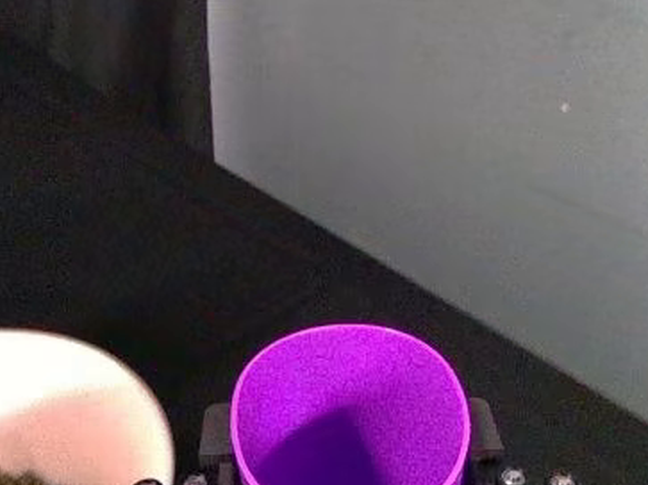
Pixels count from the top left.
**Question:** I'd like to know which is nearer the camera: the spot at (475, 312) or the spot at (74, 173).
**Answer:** The spot at (74, 173)

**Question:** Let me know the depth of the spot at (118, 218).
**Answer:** 48.2 cm

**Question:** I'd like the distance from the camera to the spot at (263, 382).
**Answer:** 16.4 cm

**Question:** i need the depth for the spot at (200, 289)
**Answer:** 43.5 cm

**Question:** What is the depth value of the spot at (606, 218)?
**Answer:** 67.4 cm

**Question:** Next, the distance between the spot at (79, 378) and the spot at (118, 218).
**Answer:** 22.4 cm

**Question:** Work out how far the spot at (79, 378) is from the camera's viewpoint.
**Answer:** 27.4 cm

